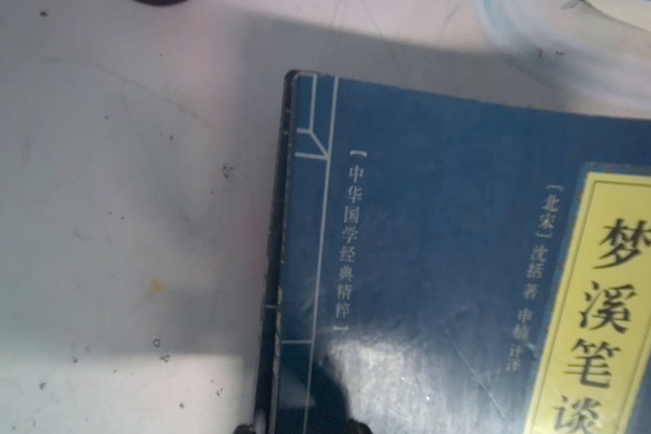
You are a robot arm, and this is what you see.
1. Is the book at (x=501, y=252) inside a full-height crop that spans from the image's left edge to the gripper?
no
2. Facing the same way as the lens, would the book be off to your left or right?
right
